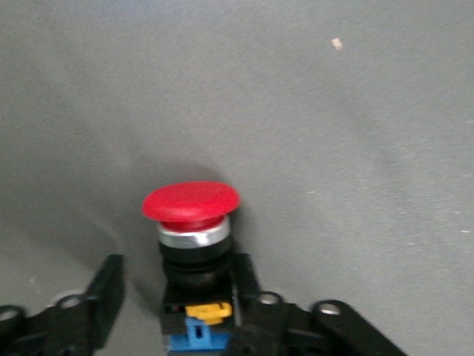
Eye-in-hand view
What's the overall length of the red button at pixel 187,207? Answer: 3.8 centimetres.
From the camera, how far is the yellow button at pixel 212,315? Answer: 12.3 centimetres.
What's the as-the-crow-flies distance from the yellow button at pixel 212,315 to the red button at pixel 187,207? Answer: 4.1 centimetres.
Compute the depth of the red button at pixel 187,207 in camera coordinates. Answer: 12.4 centimetres.
